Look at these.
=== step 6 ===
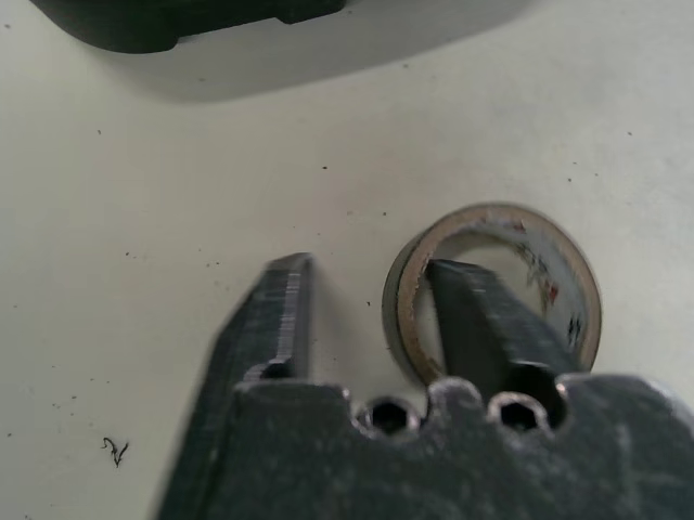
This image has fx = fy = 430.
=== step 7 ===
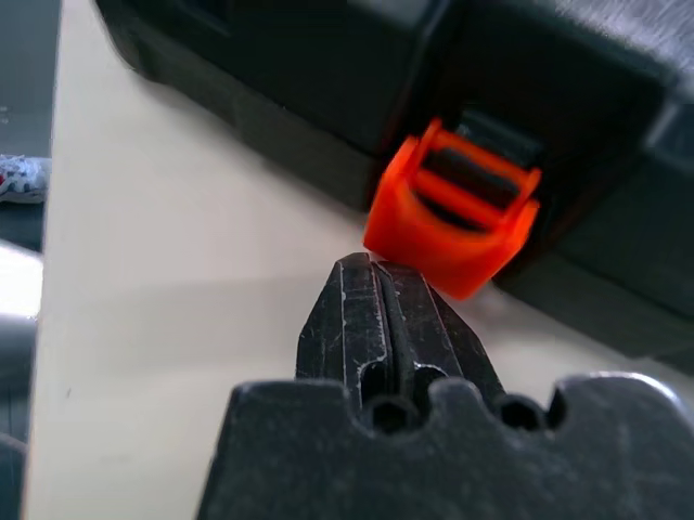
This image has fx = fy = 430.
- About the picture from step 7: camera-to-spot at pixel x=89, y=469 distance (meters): 0.081
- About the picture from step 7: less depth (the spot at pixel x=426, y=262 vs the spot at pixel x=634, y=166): spot at pixel x=634, y=166
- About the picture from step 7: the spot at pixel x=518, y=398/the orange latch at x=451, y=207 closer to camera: spot at pixel x=518, y=398
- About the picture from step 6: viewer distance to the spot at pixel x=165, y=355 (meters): 0.105
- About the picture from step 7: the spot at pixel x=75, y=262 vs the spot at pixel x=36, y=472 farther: spot at pixel x=75, y=262
